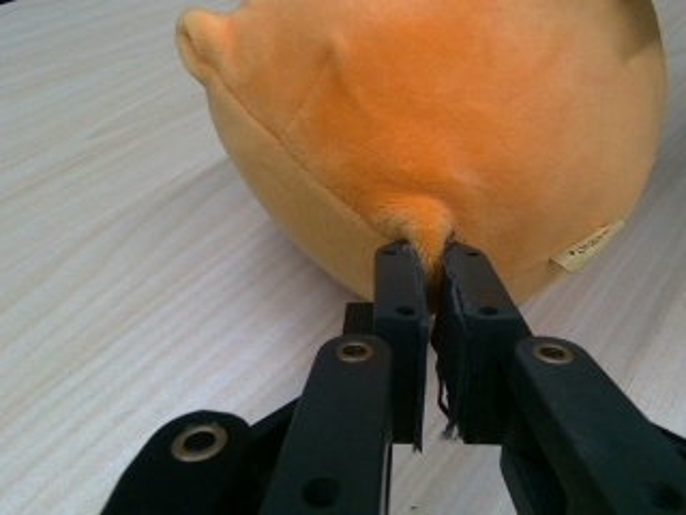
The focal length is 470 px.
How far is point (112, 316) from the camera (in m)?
0.165
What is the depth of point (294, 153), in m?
0.125
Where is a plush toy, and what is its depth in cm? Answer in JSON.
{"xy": [431, 123], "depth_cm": 11.7}
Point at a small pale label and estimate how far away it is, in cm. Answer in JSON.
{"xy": [584, 252], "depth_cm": 12.8}
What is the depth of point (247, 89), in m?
0.109
